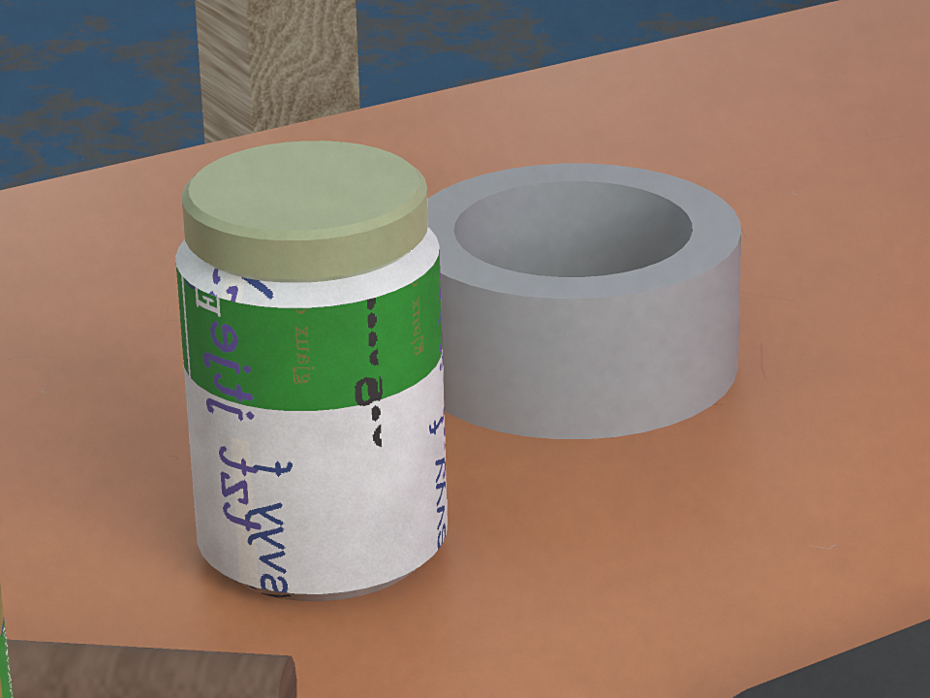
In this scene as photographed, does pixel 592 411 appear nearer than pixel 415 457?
No

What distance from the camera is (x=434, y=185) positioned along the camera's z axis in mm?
1032

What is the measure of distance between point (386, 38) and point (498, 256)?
2.20m

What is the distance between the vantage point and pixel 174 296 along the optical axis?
94.9 cm

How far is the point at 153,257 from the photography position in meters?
0.98

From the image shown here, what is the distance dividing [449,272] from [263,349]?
0.430 ft

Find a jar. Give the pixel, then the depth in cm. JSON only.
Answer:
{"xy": [313, 368], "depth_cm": 72.8}

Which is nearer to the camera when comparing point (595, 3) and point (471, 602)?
point (471, 602)

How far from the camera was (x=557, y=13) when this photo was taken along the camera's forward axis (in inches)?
123.96

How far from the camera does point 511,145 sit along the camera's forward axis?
1.07 metres

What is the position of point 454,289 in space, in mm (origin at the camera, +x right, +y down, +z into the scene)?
(-3, -18, 843)

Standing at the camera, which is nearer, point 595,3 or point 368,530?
point 368,530

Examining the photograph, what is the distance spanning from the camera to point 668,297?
835 millimetres

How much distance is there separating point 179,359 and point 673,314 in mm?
171

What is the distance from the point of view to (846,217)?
1.00 m

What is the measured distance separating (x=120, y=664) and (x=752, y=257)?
350 millimetres

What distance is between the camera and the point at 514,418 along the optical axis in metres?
0.85

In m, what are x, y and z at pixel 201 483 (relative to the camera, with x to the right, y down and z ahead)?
(-0.073, 0.037, 0.764)
